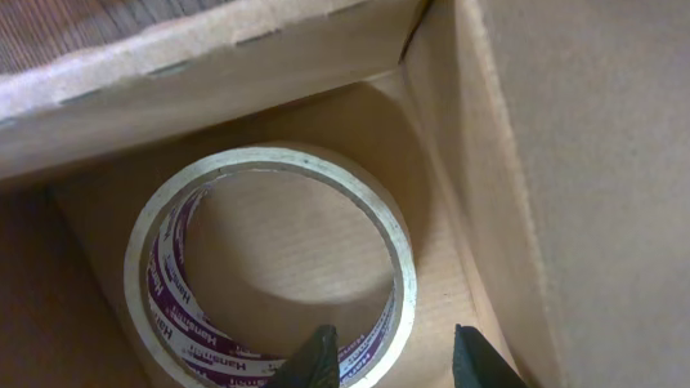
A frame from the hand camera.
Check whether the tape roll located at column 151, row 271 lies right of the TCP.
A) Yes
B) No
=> B
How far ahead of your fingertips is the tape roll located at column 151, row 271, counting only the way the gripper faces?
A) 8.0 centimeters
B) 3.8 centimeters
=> B
